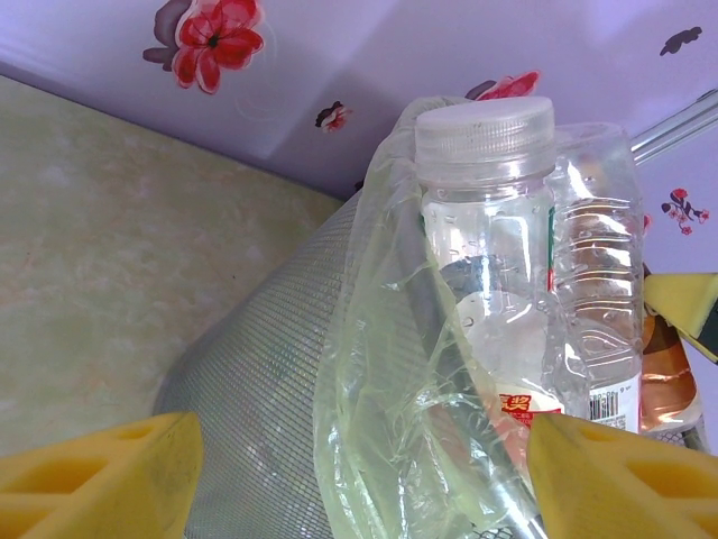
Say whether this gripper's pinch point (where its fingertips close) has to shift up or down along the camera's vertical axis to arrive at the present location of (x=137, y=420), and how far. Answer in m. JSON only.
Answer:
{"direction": "down", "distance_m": 0.081}

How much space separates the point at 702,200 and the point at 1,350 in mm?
822

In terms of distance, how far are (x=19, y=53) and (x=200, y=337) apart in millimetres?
279

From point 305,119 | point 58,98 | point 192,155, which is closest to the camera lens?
point 58,98

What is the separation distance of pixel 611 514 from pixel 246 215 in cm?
45.6

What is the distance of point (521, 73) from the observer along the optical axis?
50.9cm

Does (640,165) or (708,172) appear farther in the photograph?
(640,165)

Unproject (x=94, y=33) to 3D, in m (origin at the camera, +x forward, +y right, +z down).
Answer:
(0.363, -0.220, -0.196)

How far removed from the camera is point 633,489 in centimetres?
6.1

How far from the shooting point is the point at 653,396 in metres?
0.25

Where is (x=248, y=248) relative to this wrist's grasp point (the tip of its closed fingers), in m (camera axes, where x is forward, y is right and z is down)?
(0.367, -0.117, -0.051)

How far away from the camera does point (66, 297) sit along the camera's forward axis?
322 mm

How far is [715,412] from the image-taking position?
585 mm

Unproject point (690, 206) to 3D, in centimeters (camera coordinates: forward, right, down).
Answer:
(64.1, 48.7, -9.3)

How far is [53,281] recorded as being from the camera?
32.1cm

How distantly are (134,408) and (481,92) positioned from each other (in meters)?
0.49

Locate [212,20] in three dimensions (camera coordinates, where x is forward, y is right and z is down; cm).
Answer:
(37.6, -12.6, -21.4)

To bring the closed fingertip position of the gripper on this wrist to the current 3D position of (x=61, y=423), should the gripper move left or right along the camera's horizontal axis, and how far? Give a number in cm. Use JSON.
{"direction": "left", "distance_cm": 19.7}

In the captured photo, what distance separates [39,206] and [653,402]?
1.457 ft

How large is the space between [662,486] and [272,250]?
1.450ft

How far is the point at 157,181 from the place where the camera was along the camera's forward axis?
421 millimetres

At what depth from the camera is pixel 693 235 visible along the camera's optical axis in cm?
63.2

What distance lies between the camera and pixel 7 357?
28.3cm

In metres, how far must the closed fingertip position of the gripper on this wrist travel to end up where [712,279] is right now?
0.21

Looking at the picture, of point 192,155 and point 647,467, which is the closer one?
point 647,467

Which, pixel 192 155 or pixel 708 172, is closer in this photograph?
pixel 192 155

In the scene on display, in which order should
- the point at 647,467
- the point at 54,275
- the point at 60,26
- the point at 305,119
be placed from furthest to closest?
the point at 305,119
the point at 60,26
the point at 54,275
the point at 647,467
